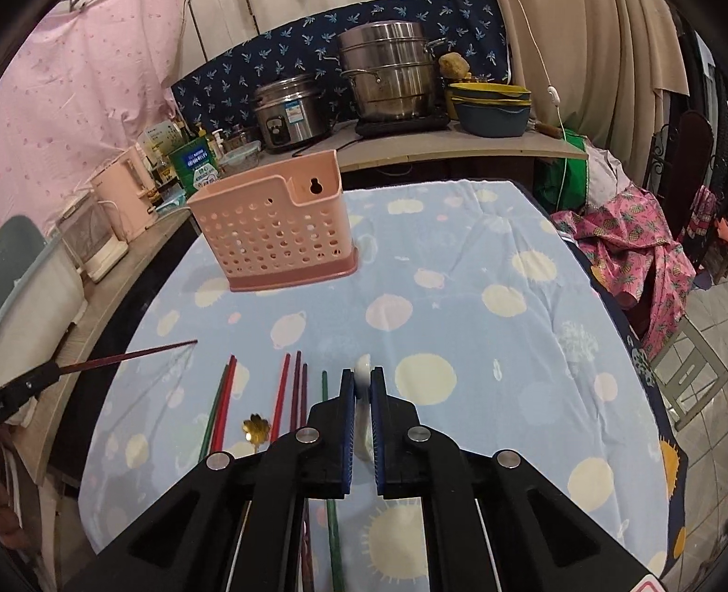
Relative to the camera, the point at (204,180) sits at a depth of 70.1cm.
Relative to the camera, the point at (248,323) sits at a depth of 33.1cm.
Relative to the camera, the point at (195,162) sits at a depth of 65.8cm.
Relative to the camera, the point at (426,320) sits at a depth of 28.2cm.
